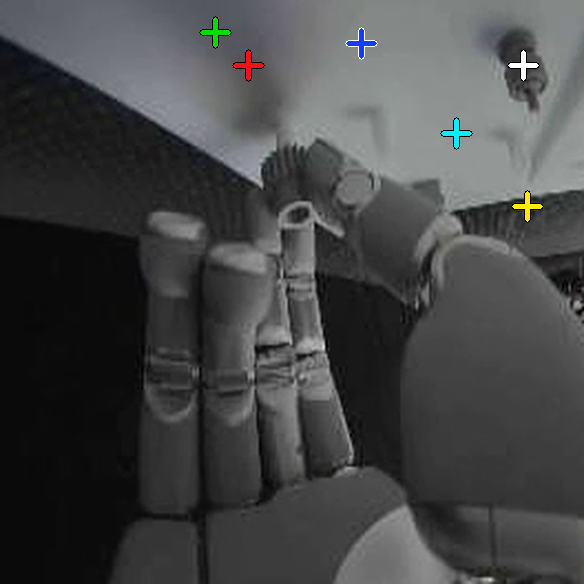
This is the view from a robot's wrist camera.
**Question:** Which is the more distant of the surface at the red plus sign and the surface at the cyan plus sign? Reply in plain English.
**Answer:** As for the surface at the red plus sign and the surface at the cyan plus sign, the farther away is the surface at the cyan plus sign.

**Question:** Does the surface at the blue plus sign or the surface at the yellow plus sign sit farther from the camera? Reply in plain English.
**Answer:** Seen from the camera, of the surface at the blue plus sign and the surface at the yellow plus sign the further one is the surface at the yellow plus sign.

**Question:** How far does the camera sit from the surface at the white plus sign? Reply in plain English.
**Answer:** The camera sees the surface at the white plus sign at a depth of 6.2 centimetres.

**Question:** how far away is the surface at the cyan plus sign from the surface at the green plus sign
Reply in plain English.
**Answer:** Measured point to point, the surface at the green plus sign and the surface at the cyan plus sign are 11.1 centimetres apart.

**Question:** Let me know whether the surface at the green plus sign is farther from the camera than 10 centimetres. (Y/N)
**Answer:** N

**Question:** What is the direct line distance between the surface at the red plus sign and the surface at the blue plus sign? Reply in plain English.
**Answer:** The surface at the red plus sign and the surface at the blue plus sign sit about 3.6 centimetres from each other.

